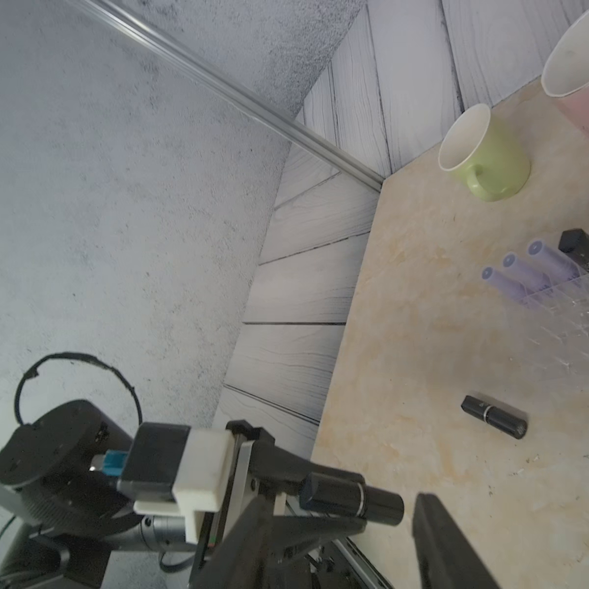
How far apart are the fingertips and the black lipstick at (x=351, y=502)? In millimetres, please. Answer: 130
